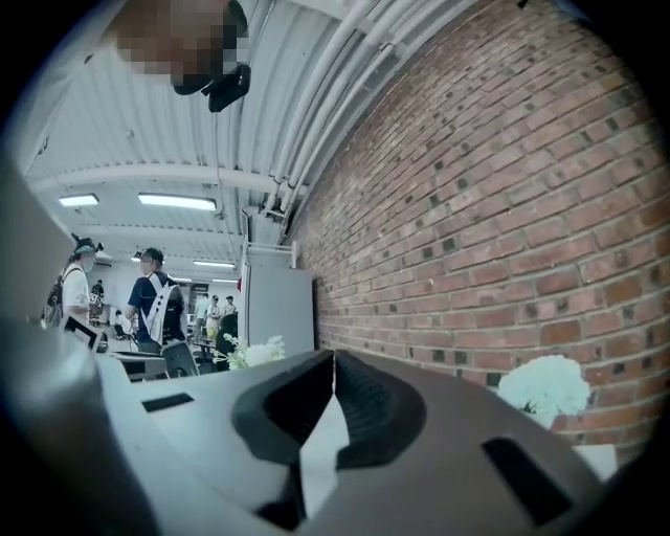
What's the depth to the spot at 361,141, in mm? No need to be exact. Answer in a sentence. Relative to the camera, the spot at 361,141 sits at a depth of 894 millimeters.
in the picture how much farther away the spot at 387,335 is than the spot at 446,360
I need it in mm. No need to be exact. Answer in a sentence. Relative to the spot at 446,360, the spot at 387,335 is further back by 233 millimeters.
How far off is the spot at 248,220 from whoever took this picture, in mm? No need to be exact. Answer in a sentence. The range from the camera to the spot at 248,220 is 2241 millimeters.
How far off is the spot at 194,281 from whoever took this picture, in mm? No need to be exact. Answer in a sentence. The spot at 194,281 is at a depth of 3025 millimeters.
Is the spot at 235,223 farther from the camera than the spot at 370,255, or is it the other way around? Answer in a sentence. In terms of distance to the camera, between the spot at 235,223 and the spot at 370,255 the larger belongs to the spot at 235,223.
